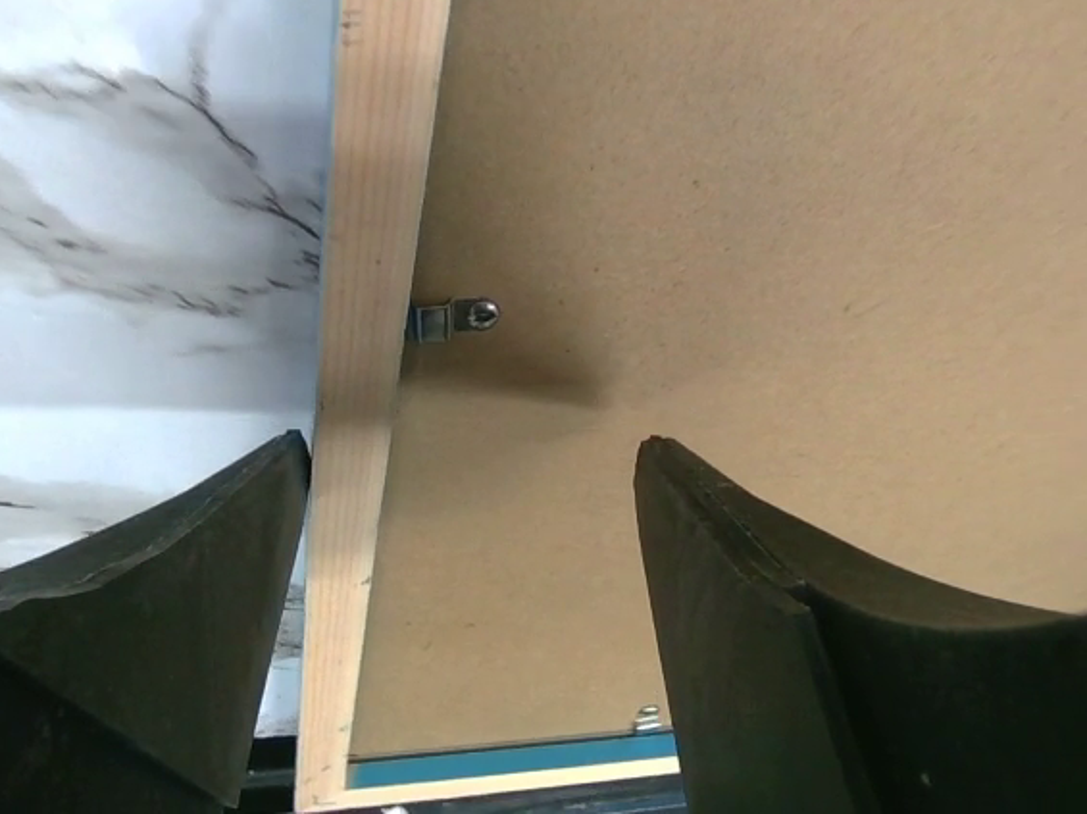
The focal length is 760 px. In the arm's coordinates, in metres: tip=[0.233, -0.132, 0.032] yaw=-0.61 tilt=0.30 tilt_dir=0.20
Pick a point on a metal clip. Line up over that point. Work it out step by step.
Metal clip: at (462, 314)
Where the gripper would land: (464, 408)
Error right in the picture ≈ 0.000 m
Error up in the picture ≈ 0.024 m
Picture right, in the arm's axes = (cos(yaw), sin(yaw)) = (cos(-0.61), sin(-0.61)) = (0.820, -0.573)
Picture up, in the arm's axes = (-sin(yaw), cos(yaw)) = (0.573, 0.820)
Move = error right × picture right + error up × picture up = 0.000 × (0.820, -0.573) + 0.024 × (0.573, 0.820) = (0.014, 0.020) m
Goal = tip + move = (0.233, -0.132) + (0.014, 0.020) = (0.247, -0.112) m
Length of the move = √(0.014² + 0.020²) = 0.024 m
Lined up to begin with (within 0.02 m)? 0.024 ≥ 0.02, so no
